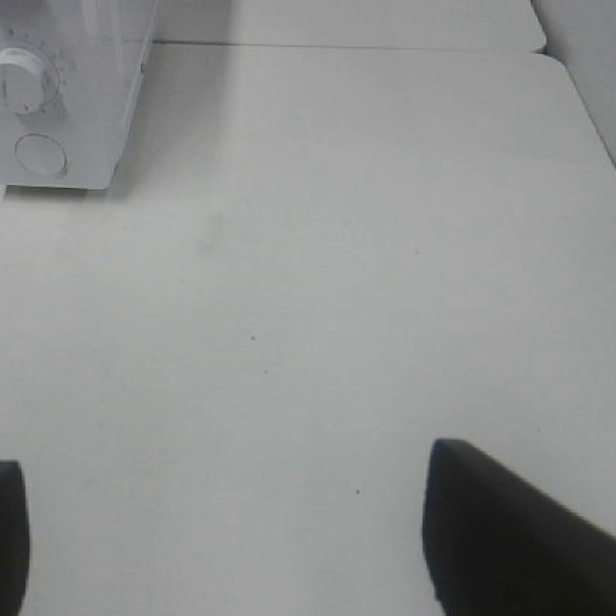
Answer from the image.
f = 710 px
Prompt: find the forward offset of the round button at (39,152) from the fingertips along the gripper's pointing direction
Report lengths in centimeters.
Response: 40.3

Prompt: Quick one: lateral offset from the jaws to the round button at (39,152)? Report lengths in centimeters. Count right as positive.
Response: -11.4

